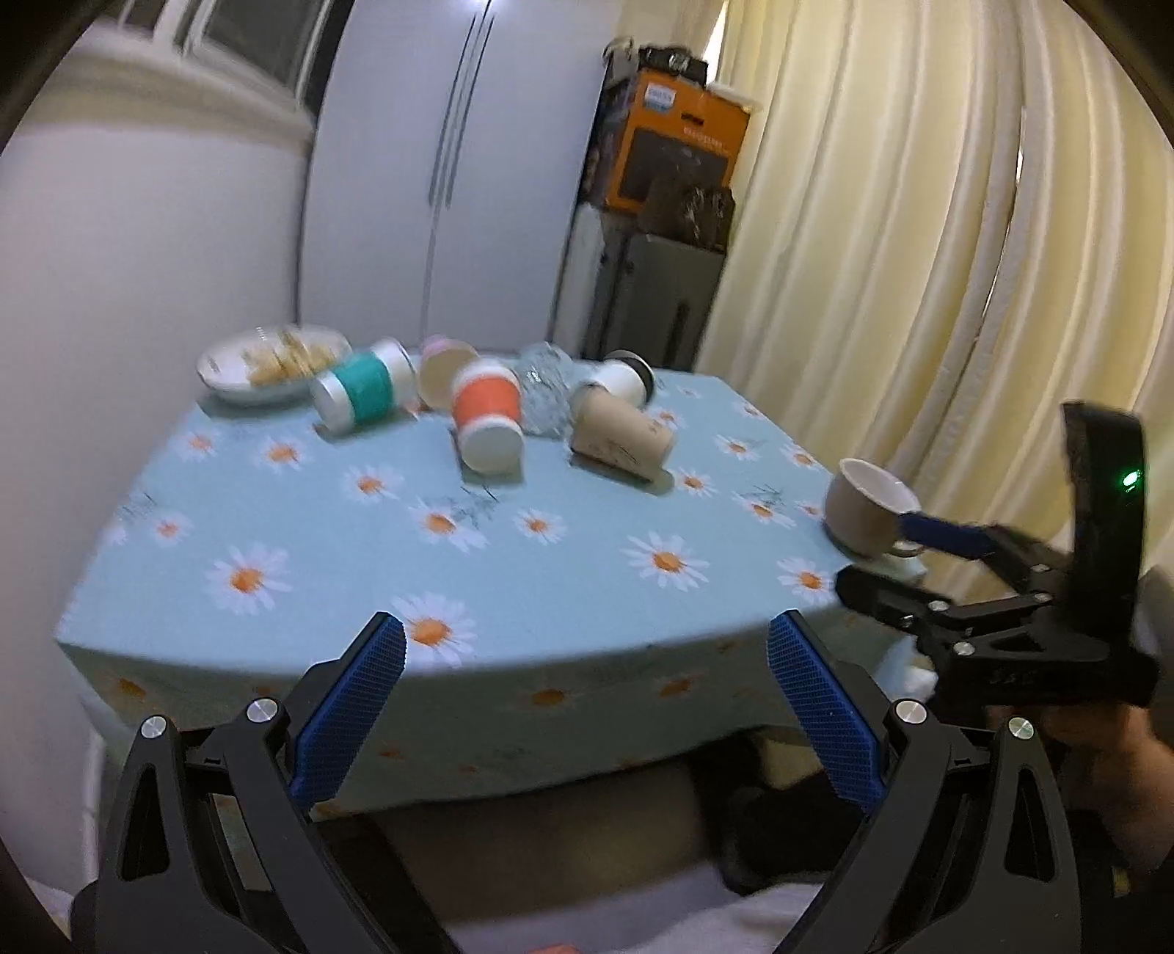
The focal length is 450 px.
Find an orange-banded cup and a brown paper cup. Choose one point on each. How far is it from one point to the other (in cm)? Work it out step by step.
Orange-banded cup: at (486, 398), depth ≈ 37.9 cm
Brown paper cup: at (613, 432), depth ≈ 40.8 cm
Difference in the image plane ≈ 11.3 cm
Depth difference = 40.8 − 37.9 = 2.9 cm
Straight-line distance = √(difference in the image plane² + depth difference²) = √(11.3² + 2.9²) = 11.7 cm
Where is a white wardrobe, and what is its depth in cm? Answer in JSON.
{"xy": [454, 124], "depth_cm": 114.4}
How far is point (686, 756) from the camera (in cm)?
61.3
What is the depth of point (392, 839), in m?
0.413
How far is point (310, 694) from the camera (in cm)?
7.1
